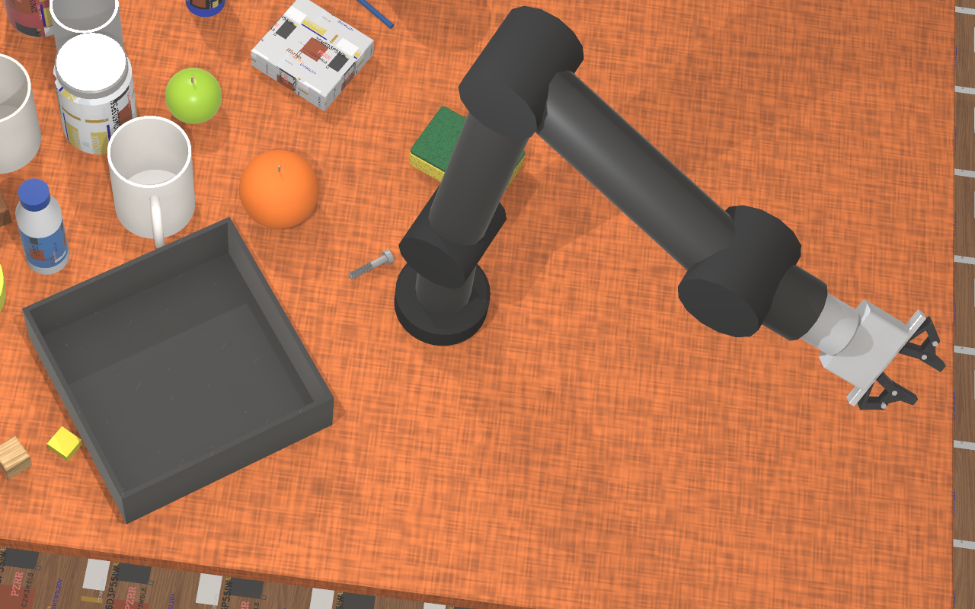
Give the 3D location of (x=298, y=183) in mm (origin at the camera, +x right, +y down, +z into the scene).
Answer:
(-194, -125, 2110)

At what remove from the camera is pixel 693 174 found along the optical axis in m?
2.242

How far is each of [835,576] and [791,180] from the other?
0.456 metres

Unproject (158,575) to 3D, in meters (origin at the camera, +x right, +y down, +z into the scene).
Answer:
(-0.442, 0.364, 2.744)

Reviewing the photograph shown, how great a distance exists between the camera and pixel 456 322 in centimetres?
209.8

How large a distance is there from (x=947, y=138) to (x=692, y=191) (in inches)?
27.73

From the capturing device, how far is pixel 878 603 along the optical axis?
2.043 metres

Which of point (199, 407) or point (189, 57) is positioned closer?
point (199, 407)

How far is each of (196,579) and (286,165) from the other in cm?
83.5

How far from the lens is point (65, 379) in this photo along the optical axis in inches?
81.29

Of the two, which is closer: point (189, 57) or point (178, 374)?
point (178, 374)

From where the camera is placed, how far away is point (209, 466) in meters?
1.991

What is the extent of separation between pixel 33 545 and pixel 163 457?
0.498 feet

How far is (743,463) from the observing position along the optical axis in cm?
209.6

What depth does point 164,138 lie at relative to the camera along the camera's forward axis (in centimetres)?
211.8

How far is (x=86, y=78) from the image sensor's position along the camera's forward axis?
2079mm

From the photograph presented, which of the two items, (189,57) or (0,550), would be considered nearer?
(189,57)
